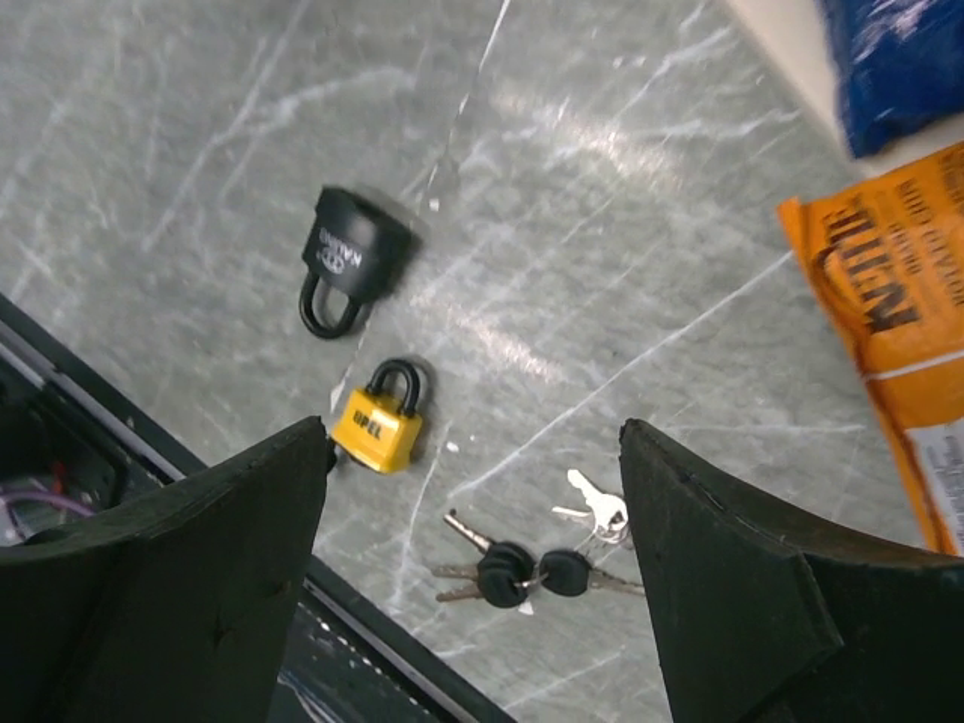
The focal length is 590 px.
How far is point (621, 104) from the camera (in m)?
0.292
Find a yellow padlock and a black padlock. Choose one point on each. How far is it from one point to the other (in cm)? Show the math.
Yellow padlock: pixel (380, 425), depth ≈ 34.3 cm
Black padlock: pixel (359, 247), depth ≈ 33.2 cm
Gap across the image ≈ 10.1 cm
Depth gap = 34.3 − 33.2 = 1.1 cm
Straight-line distance = √(gap across the image² + depth gap²) = √(10.1² + 1.1²) = 10.2 cm
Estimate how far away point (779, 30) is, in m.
0.239
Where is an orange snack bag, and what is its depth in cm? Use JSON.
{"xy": [878, 247], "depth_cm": 21.5}
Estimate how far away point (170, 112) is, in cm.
40.7
